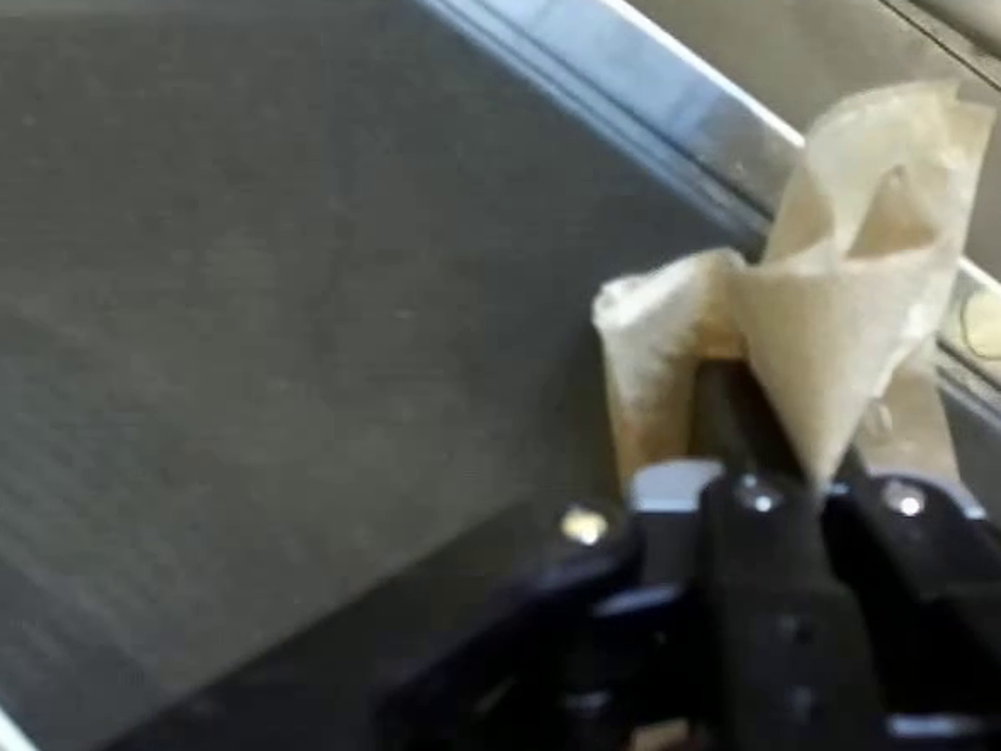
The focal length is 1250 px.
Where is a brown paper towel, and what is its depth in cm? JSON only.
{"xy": [830, 311], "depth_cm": 13.7}
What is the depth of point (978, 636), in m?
0.098
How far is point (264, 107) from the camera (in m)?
0.169
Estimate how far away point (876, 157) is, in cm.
14.7
